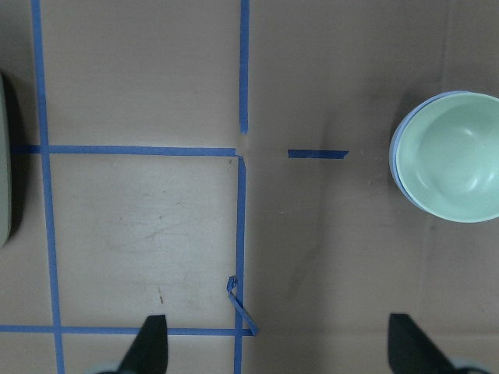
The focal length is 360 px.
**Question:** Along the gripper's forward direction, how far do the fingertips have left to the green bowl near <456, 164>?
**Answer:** 28.5cm ahead.

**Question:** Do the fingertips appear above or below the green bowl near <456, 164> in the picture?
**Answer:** In the picture, the fingertips are below the green bowl near <456, 164>.

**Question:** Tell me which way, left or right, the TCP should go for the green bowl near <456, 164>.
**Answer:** Easy: right.

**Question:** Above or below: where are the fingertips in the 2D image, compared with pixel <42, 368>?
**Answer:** The fingertips appear above pixel <42, 368> in the 2D image.

